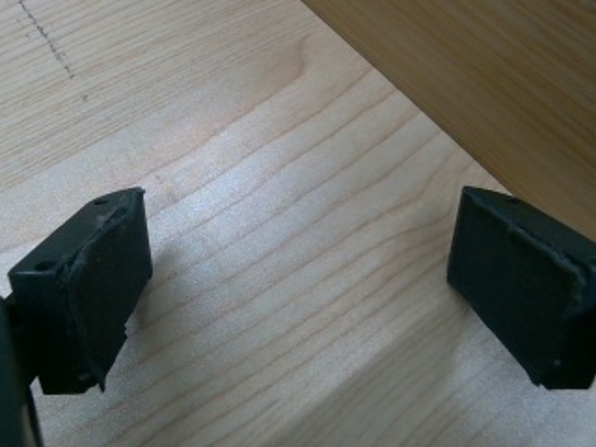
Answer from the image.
Q: Is the surface at (43, 351) nearer to the camera than the box wall near (533, 84), or the other way round?
A: the surface at (43, 351)
Q: what is distance of the surface at (423, 82) to the camera
Use centimetres. A rough figure will do.
A: roughly 12 cm
Q: Less than 20 cm from the camera: is that where the surface at (140, 140) is?
A: yes
